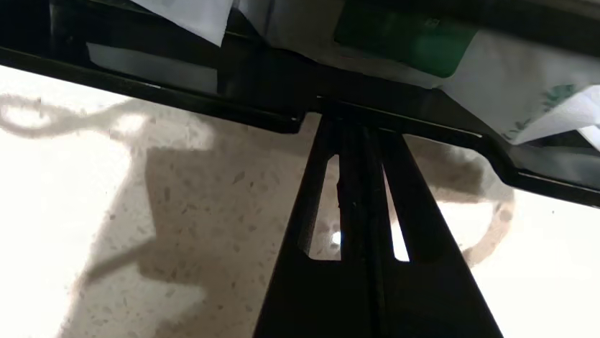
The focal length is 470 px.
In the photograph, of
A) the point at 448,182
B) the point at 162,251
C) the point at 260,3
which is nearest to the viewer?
the point at 260,3

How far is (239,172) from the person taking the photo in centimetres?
17.3

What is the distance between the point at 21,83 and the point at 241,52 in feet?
0.29

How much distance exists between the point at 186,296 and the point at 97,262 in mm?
39

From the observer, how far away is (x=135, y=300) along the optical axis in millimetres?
205

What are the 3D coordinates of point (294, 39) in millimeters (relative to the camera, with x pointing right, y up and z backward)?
(-1, 37, -131)

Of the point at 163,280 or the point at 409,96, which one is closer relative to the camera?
the point at 409,96

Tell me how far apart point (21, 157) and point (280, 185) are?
9.7 cm

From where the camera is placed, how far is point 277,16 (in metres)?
0.13

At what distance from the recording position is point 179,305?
0.670 ft

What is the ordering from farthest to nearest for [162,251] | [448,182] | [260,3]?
[162,251], [448,182], [260,3]

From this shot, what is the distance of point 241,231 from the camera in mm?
184

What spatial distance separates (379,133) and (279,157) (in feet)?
0.18

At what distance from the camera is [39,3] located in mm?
123

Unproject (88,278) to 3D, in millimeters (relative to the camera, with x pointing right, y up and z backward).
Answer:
(-88, -45, -202)

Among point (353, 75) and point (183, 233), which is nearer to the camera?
point (353, 75)

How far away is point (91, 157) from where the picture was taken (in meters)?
0.18

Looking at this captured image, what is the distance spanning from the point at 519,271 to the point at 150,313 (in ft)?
0.50

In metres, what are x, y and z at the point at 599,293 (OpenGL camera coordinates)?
(0.117, -0.048, -0.180)

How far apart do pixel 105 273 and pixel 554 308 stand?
0.599 feet

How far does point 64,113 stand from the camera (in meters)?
0.17

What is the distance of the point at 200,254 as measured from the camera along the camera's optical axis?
191 mm

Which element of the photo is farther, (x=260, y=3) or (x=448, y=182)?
(x=448, y=182)
